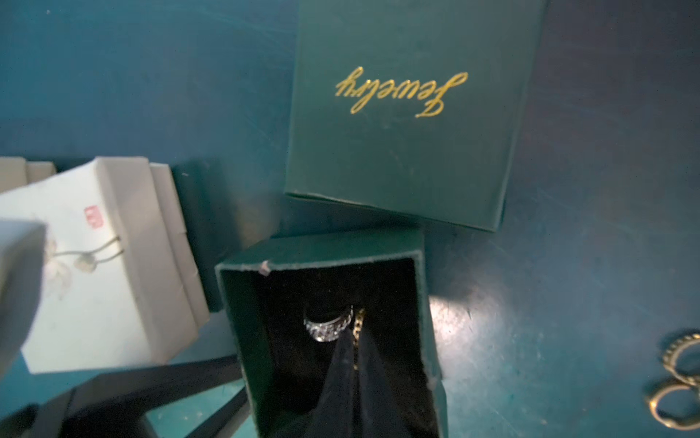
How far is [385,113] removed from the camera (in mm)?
89

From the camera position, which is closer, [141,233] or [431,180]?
[431,180]

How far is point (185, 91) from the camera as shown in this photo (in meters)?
0.13

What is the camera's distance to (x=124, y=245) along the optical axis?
10.5 centimetres

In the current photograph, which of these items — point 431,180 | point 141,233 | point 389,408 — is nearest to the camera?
point 389,408

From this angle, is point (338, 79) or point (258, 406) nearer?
point (338, 79)

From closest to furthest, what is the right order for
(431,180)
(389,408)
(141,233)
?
(389,408) < (431,180) < (141,233)

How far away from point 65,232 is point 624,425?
256 mm

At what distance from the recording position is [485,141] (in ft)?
0.28

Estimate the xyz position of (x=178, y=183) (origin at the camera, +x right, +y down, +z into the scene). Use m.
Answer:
(-0.095, -0.015, 0.137)

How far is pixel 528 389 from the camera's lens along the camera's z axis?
11.3cm

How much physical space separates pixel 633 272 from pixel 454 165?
86mm

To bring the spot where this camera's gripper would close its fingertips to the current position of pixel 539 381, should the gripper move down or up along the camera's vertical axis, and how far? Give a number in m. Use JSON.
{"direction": "down", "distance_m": 0.021}

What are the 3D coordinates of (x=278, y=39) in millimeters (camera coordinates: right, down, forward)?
(-33, -75, 114)

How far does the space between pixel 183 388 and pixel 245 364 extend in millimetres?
25

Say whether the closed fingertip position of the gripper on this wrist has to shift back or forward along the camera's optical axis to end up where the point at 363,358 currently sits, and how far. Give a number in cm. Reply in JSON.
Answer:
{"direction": "back", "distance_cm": 1.7}

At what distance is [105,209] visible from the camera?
4.00 inches

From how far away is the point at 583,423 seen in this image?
4.32 inches

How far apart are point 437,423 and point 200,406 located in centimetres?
14.8

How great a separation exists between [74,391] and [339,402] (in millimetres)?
102

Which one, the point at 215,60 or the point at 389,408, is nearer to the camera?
the point at 389,408

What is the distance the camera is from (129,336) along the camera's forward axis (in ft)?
0.36

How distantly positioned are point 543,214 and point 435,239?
0.143 ft

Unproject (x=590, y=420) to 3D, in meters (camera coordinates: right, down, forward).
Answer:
(0.107, 0.086, 0.109)

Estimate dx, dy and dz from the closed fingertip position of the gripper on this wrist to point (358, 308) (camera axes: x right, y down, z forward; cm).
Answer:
(0.4, -0.8, 2.2)

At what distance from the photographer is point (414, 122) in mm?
88

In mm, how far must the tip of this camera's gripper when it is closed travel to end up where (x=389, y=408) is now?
35
